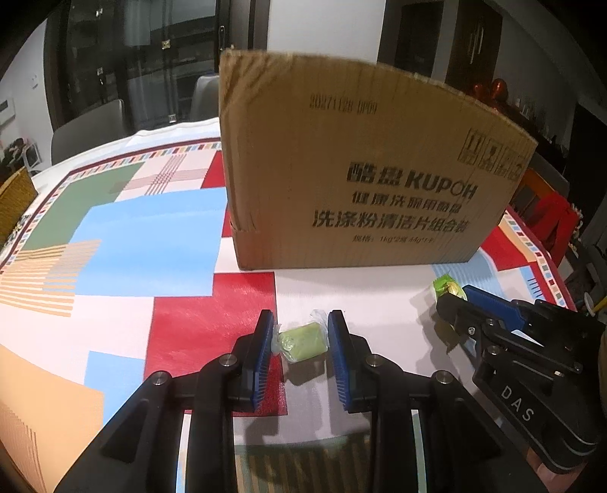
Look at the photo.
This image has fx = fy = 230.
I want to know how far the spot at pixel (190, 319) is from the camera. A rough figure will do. around 6 inches
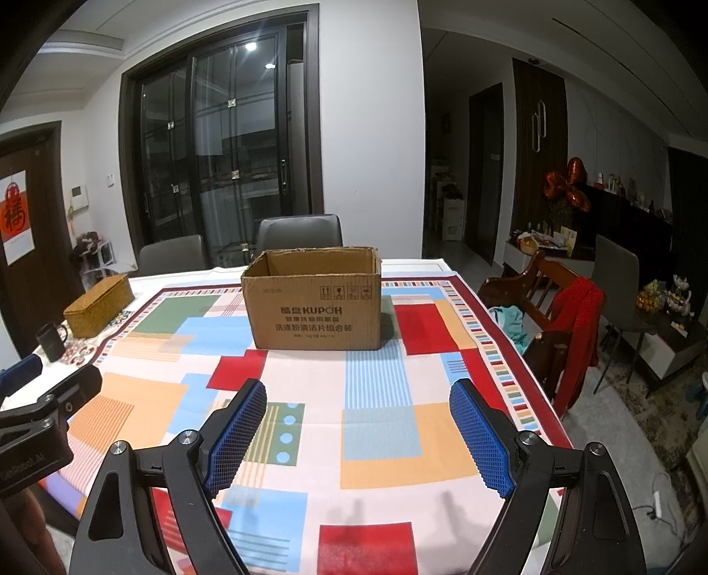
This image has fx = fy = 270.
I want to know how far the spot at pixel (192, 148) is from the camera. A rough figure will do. around 53 inches
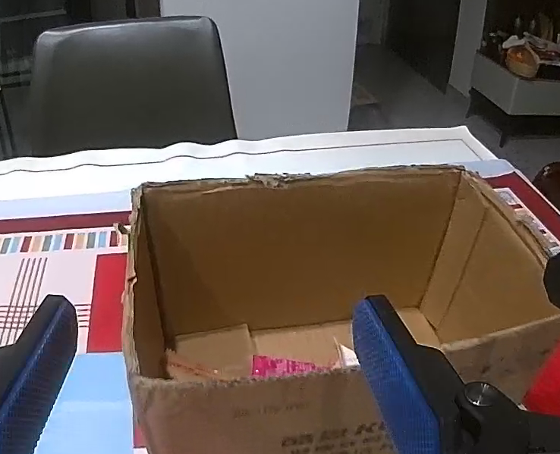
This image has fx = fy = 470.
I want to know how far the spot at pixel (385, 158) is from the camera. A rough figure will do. around 24 inches
